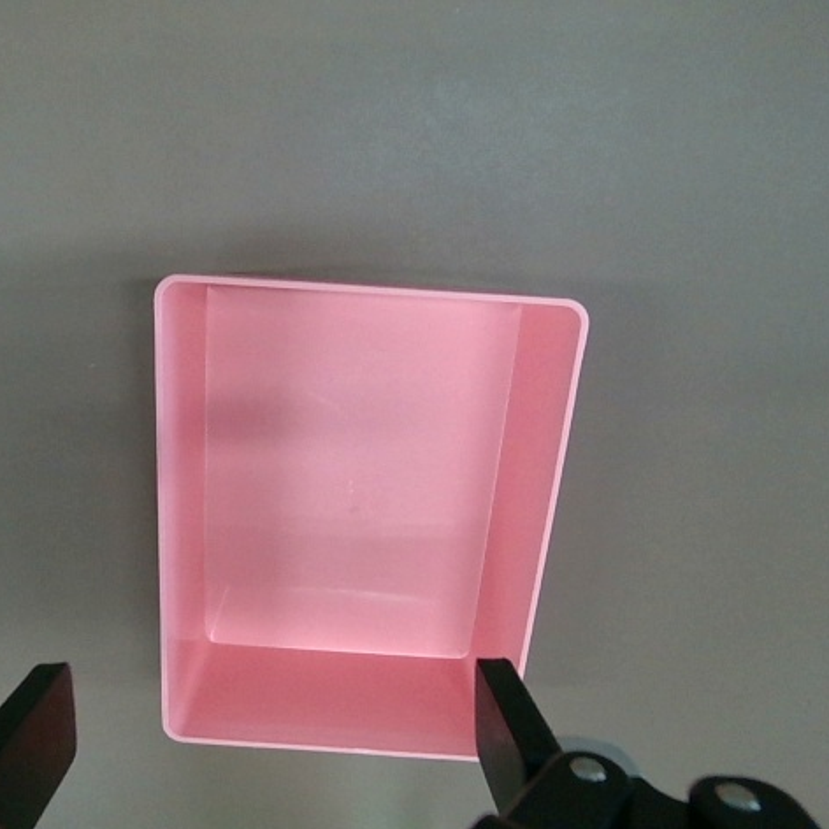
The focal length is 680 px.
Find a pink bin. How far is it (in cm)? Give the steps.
Pixel: (352, 492)
Edge pixels: (299, 749), (375, 288)
Size in pixels = sqrt((375 - 299)**2 + (749 - 288)**2) = 467 px
Physical size ~ 32.6 cm
Distance = focal length * physical size / size in pixels = 680 * 32.6 / 467 = 47.5 cm
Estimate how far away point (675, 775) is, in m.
0.592
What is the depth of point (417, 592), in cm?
54.0
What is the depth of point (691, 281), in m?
0.460
